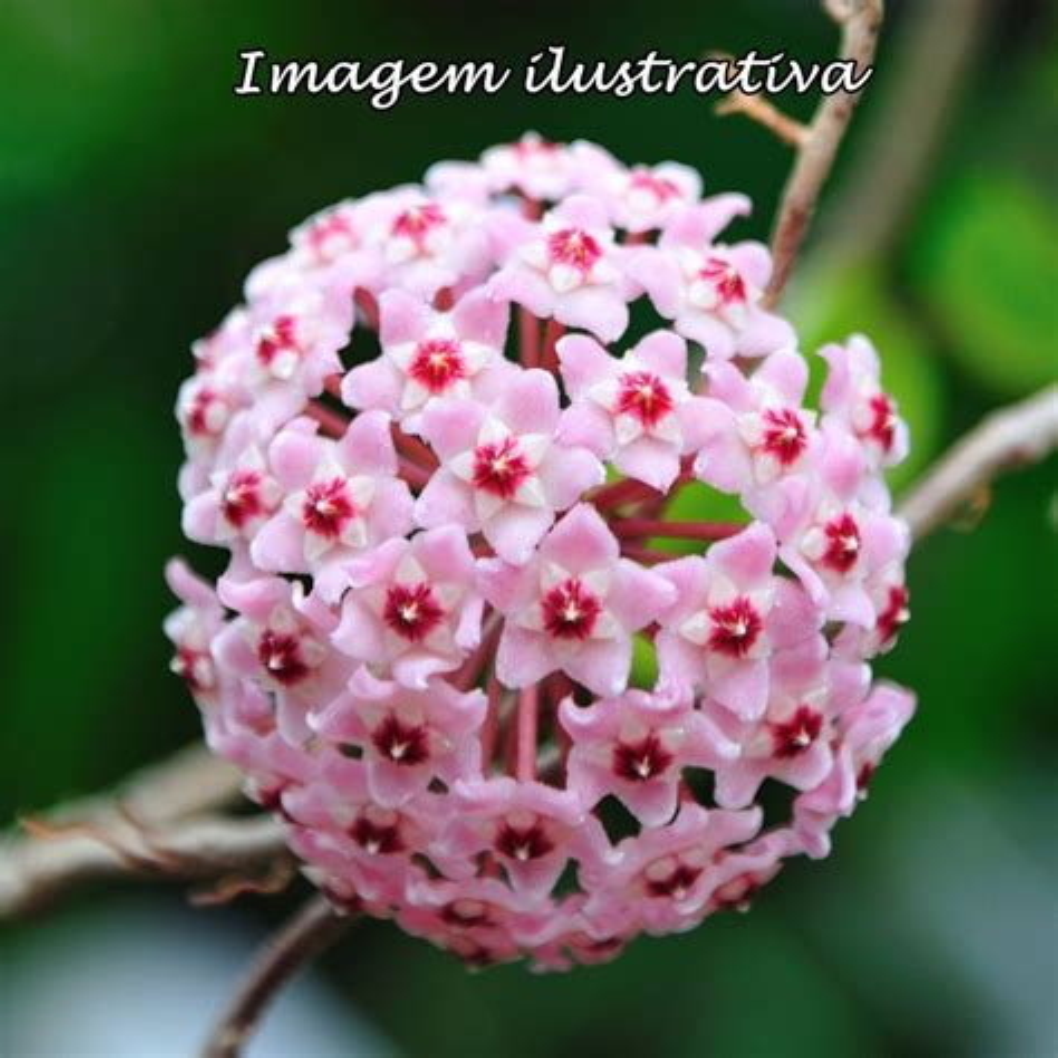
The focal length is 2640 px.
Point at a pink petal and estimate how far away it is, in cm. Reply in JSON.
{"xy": [581, 541], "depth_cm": 24.1}
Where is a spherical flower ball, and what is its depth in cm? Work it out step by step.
Pixel: (536, 559)
Edges: (449, 164), (623, 940)
Apparent span = sqrt((623 - 449)^2 + (940 - 164)^2) = 795 px
True span: about 7.6 cm
Distance = focal length * true span / apparent span = 2640 * 7.6 / 795 = 25.2 cm
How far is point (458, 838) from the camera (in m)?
0.250
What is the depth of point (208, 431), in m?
0.267
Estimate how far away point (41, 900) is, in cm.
30.6
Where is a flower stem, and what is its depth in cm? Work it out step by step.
Pixel: (672, 530)
Edges: (610, 527), (744, 527)
Apparent span = 744 - 610 = 134 px
True span: about 1.3 cm
Distance = focal length * true span / apparent span = 2640 * 1.3 / 134 = 25.6 cm
